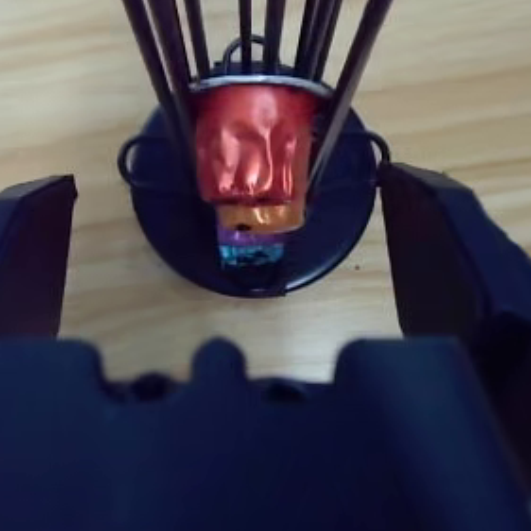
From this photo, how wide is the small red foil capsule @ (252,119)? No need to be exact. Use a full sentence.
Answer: Edge to edge, the small red foil capsule @ (252,119) spans 3 centimetres.
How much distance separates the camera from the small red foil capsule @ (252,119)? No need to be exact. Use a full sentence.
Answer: The camera is separated from the small red foil capsule @ (252,119) by 13 centimetres.
